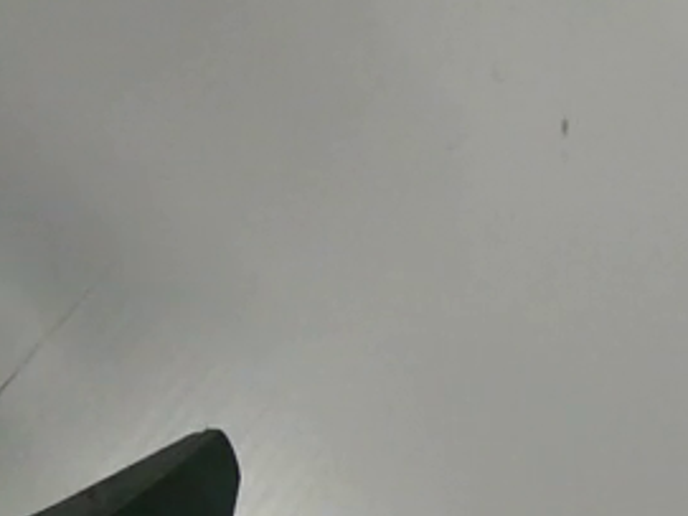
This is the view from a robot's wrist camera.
Prompt: whats closer to the camera the surface at <503, 31> or the surface at <57, 453>
A: the surface at <503, 31>
B: the surface at <57, 453>
Response: B

Prompt: What's the distance to the surface at <247, 29> from the camera position?
A: 0.192 metres
B: 0.334 metres
C: 0.110 metres
Response: B

Prompt: Between the surface at <503, 31> and the surface at <90, 49>, what's the distance?
A: 0.311 metres
B: 0.144 metres
Response: B

Prompt: Of the surface at <90, 49> and the surface at <587, 41>, which one is farther from the camera?
A: the surface at <90, 49>
B: the surface at <587, 41>
Response: B

Prompt: Camera distance of the surface at <473, 141>?
A: 0.241 metres
B: 0.363 metres
Response: B

Prompt: Estimate how far from the lens the surface at <105, 62> is.
A: 0.318 metres
B: 0.888 metres
C: 0.191 metres
D: 0.532 metres
Response: A

